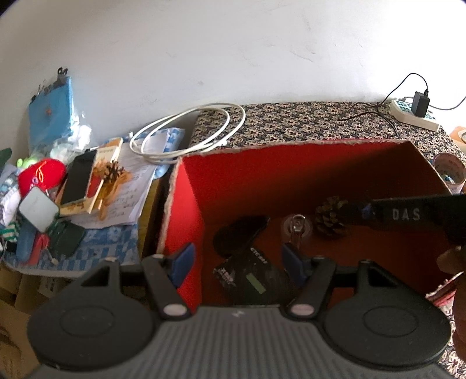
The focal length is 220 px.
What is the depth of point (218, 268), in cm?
24.4
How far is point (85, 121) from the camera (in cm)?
53.7
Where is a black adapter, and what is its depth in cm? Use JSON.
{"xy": [416, 108], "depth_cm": 41.5}
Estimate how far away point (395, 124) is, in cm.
46.5
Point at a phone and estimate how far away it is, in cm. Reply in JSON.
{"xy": [75, 191], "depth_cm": 36.6}
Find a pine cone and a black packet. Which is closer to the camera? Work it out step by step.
Pine cone: at (329, 225), depth ≈ 25.8 cm
Black packet: at (251, 280), depth ≈ 23.0 cm
Depths: 23.0 < 25.8
Answer: black packet
